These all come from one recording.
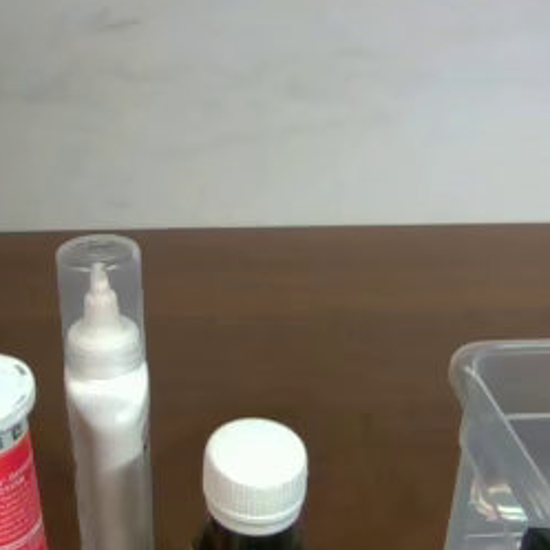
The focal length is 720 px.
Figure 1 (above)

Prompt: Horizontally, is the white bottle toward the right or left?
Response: left

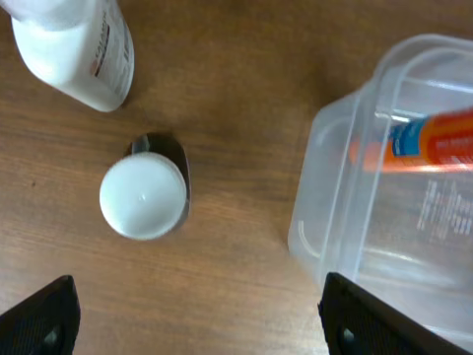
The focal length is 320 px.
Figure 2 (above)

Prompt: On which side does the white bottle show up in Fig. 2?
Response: left

